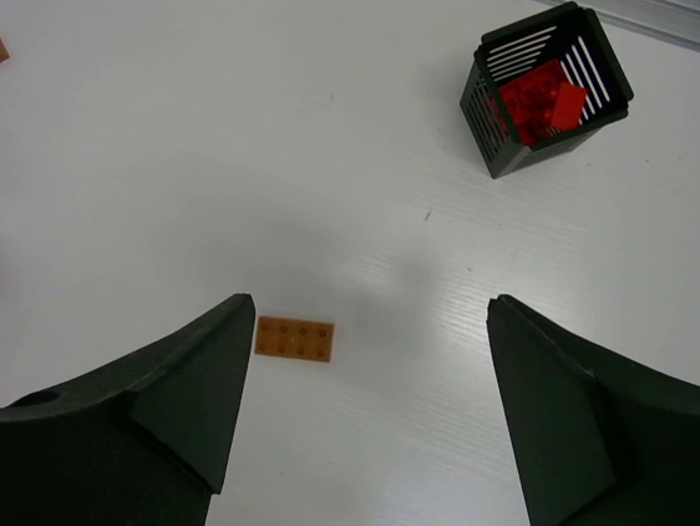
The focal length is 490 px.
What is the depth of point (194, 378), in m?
0.10
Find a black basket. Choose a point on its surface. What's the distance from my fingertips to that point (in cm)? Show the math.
Where the fingertips would meet: pixel (369, 304), depth ≈ 14.9 cm
Black basket: pixel (567, 34), depth ≈ 34.9 cm
Forward = object depth - fingertip depth = 34.9 - 14.9 = 20.0 cm
Right of the fingertips ≈ 13.8 cm
Down from the fingertips ≈ -16.4 cm
Straight-line distance = sqrt(forward^2 + right^2 + down^2) = sqrt(20.0^2 + 13.8^2 + (-16.4)^2) = 29.3 cm
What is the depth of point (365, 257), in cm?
41.9
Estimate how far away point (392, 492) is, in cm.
39.8
